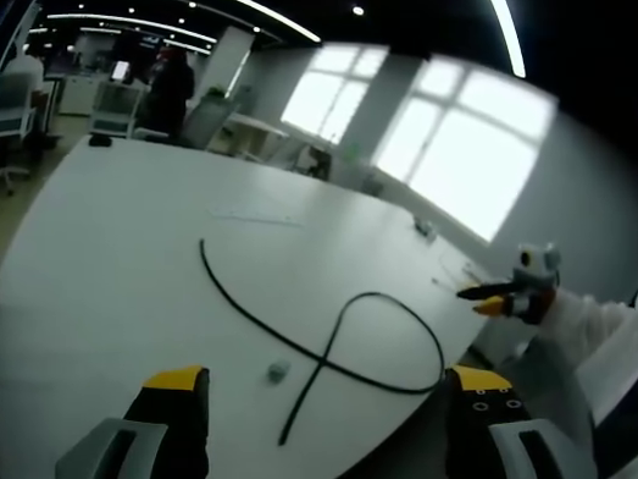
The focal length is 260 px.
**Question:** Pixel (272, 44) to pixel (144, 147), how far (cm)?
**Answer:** About 575.7 centimetres

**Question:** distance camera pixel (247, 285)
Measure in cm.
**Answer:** About 43.1 centimetres

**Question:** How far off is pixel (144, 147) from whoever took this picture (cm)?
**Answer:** About 79.3 centimetres

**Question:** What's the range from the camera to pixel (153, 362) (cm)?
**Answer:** About 22.4 centimetres

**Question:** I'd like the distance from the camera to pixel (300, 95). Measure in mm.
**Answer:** About 4023 millimetres

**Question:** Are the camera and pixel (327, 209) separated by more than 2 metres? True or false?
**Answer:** False

